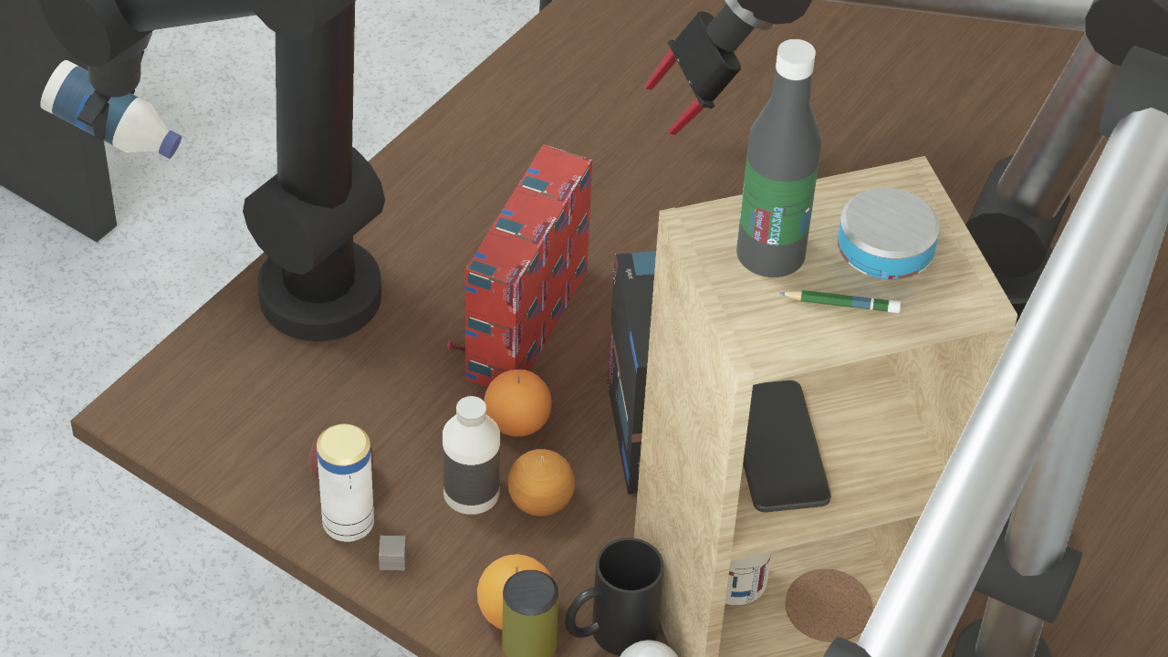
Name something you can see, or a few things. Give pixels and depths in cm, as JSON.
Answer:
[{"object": "phone", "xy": [783, 451], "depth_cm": 229.3}, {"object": "pencil", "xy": [845, 300], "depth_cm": 208.8}]

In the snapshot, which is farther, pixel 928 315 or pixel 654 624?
pixel 654 624

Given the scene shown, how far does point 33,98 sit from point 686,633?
177.5 cm

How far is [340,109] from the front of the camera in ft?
8.217

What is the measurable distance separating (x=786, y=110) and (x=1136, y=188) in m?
0.290

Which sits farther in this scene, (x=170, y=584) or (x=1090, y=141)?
(x=170, y=584)

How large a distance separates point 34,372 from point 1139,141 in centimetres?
223.4

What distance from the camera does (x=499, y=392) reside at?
2.600m

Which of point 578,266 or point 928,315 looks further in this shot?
point 578,266

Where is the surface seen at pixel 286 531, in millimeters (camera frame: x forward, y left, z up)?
(2546, 307, -210)

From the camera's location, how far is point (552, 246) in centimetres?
263.1

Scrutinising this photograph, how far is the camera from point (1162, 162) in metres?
1.891

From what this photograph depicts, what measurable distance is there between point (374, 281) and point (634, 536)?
1.471 feet

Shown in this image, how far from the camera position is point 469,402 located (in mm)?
2489

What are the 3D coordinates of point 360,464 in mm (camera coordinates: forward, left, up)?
(2452, 222, -136)

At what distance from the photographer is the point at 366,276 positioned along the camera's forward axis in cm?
274.2

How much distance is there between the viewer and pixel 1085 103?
99.94 inches

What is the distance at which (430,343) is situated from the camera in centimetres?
272.5
